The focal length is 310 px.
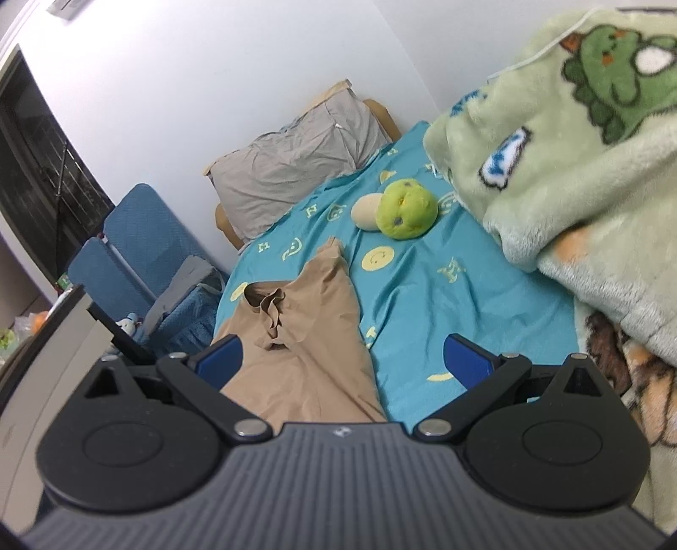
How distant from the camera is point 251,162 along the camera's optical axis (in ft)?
3.697

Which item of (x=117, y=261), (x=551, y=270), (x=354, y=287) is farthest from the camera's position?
(x=117, y=261)

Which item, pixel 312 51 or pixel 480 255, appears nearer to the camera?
pixel 480 255

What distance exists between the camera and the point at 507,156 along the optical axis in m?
0.283

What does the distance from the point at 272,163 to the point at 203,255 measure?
619 mm

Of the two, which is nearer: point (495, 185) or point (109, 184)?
point (495, 185)

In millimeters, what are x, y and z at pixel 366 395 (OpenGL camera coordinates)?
(26, -153, -342)

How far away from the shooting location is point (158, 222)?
1.320 meters

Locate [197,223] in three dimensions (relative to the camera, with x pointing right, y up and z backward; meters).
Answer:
(-0.701, 0.191, -1.384)

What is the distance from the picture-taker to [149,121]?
113.4 cm

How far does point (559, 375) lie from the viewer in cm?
7.0

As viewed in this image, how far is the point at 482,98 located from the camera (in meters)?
0.343

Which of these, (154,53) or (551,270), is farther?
(154,53)

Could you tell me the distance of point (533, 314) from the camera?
0.324 meters

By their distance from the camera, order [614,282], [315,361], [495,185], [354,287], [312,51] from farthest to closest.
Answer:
[312,51] > [354,287] > [315,361] > [495,185] > [614,282]

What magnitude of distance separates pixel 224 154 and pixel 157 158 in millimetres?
340

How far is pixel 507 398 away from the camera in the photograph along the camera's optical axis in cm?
7.0

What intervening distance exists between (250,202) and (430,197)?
0.767 meters

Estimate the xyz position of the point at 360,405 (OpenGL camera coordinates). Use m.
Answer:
(0.019, -0.164, -0.336)

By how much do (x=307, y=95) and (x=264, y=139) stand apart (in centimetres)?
28.3

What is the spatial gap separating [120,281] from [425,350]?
1606mm

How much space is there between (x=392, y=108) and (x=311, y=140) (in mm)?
444

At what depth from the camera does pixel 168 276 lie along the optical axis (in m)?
1.401
